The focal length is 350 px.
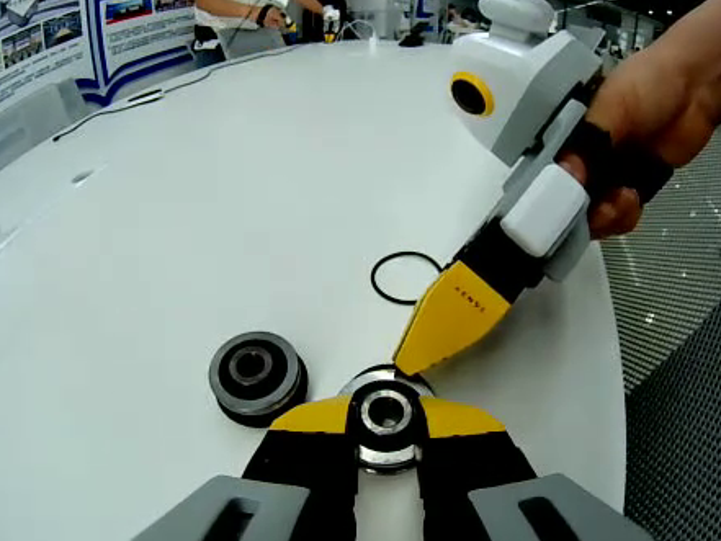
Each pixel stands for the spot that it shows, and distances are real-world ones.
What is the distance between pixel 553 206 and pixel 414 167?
0.219 metres

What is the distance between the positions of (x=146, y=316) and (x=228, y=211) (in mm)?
116

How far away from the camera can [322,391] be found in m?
0.152

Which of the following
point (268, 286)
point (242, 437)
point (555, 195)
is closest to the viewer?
point (555, 195)

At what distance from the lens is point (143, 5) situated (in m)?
1.448

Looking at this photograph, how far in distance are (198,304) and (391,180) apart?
0.627ft

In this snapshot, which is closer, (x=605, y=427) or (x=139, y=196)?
(x=605, y=427)

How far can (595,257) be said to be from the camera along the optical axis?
8.23 inches

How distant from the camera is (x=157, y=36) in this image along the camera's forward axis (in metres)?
1.694

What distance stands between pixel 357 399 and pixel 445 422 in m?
0.042

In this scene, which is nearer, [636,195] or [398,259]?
[636,195]

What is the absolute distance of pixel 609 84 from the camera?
0.110 m

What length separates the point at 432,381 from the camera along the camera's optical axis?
153 millimetres

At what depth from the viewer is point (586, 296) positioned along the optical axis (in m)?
0.183

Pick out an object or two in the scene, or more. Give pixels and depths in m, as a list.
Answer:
- wheel (386, 412): 0.126 m

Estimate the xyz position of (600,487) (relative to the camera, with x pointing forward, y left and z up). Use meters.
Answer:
(0.100, -0.100, -0.098)

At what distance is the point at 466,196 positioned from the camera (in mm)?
273

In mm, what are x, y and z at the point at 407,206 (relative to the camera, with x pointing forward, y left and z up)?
(262, -36, 49)
